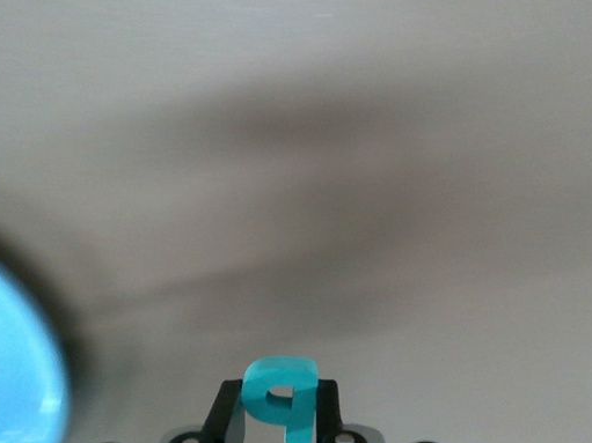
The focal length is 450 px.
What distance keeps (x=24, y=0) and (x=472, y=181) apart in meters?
0.213

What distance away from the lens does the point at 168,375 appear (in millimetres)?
256

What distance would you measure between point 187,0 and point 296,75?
0.054 m

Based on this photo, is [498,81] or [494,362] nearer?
[498,81]

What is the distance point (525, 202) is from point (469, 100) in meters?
0.062

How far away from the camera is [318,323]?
0.811 feet

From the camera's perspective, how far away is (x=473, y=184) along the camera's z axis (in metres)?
0.222

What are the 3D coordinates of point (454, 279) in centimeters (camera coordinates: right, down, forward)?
(8.6, 3.1, 24.0)

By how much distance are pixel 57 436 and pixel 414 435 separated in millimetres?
212

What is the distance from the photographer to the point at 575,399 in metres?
0.274

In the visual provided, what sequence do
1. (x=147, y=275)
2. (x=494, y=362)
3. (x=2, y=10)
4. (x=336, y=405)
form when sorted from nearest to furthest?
(x=336, y=405), (x=2, y=10), (x=147, y=275), (x=494, y=362)

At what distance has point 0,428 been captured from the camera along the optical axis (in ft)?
0.826

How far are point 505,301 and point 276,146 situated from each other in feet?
0.503

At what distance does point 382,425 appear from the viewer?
0.902 ft

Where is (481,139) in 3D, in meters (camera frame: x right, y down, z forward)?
(0.089, -0.039, 0.214)

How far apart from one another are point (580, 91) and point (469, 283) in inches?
4.25

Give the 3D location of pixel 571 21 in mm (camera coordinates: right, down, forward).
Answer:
(122, -88, 196)

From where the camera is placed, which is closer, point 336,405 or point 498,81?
point 336,405

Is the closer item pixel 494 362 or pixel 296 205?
pixel 296 205

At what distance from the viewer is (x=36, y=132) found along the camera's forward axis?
8.14 inches

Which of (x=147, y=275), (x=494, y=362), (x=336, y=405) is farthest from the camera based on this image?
(x=494, y=362)

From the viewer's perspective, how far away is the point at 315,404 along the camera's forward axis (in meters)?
0.140

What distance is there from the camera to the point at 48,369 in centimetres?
22.7
